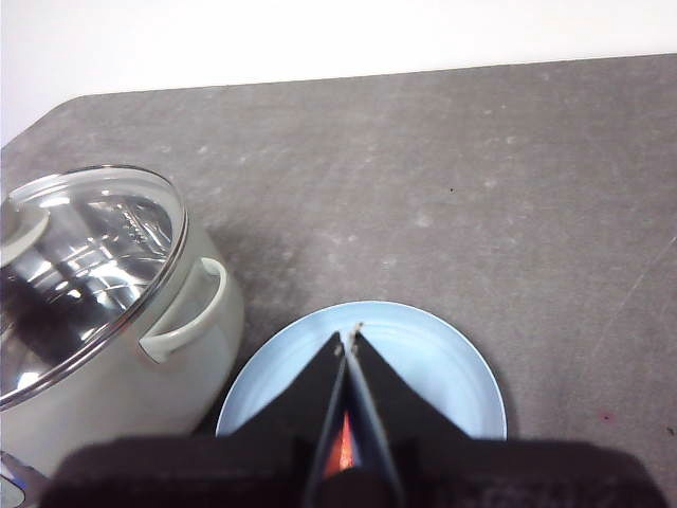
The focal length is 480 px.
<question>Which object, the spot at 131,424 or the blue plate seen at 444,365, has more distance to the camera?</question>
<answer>blue plate seen at 444,365</answer>
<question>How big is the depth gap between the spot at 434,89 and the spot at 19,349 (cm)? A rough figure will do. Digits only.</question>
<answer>28</answer>
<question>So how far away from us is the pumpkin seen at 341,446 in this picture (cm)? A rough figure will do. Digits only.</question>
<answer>11</answer>
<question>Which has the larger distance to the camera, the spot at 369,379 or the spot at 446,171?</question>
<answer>spot at 446,171</answer>
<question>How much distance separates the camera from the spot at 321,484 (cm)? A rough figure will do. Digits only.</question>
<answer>8</answer>
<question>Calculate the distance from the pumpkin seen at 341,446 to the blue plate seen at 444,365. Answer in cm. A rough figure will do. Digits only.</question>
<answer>27</answer>
